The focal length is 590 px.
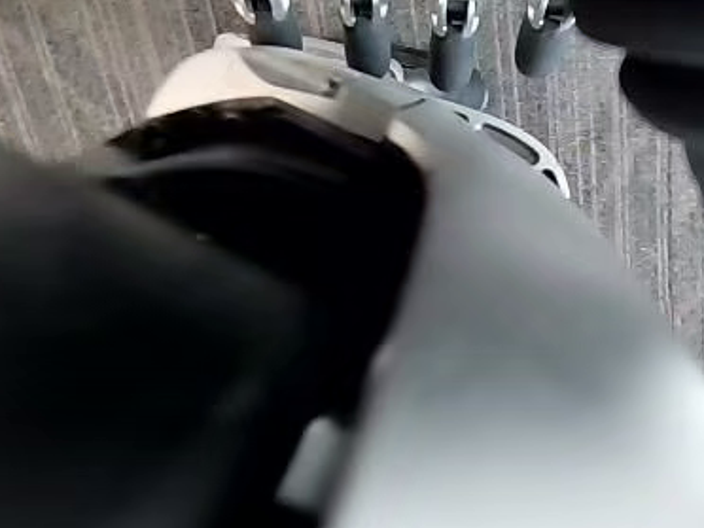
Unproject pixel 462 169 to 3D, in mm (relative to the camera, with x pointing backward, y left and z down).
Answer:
(-80, -15, -13)

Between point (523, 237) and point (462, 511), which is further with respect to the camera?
point (523, 237)

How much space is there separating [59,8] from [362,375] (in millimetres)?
821

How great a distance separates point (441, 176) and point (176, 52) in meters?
0.73

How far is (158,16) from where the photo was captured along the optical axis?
0.72m

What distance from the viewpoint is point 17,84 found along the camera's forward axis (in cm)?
77.8

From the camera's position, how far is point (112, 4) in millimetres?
726

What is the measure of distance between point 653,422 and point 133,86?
0.79 m

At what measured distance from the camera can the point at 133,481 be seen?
4.5cm

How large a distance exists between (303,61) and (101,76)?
67.6cm

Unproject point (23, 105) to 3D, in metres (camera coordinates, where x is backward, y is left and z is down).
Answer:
(-0.786, 0.390, -0.196)

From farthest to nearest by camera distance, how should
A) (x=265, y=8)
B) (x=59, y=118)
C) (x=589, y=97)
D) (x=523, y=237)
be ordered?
1. (x=59, y=118)
2. (x=589, y=97)
3. (x=265, y=8)
4. (x=523, y=237)

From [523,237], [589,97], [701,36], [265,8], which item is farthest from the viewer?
[589,97]

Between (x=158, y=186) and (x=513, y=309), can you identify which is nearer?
(x=513, y=309)

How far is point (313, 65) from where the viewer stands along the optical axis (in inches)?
6.42

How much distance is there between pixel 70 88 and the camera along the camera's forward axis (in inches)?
30.24

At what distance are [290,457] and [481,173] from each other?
4.6 centimetres

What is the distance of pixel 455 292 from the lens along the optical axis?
62 millimetres

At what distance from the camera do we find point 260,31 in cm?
17.3

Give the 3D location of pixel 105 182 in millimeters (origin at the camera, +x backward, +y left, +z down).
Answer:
(-77, 29, -10)

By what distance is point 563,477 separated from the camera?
49mm

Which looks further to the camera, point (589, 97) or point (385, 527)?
point (589, 97)
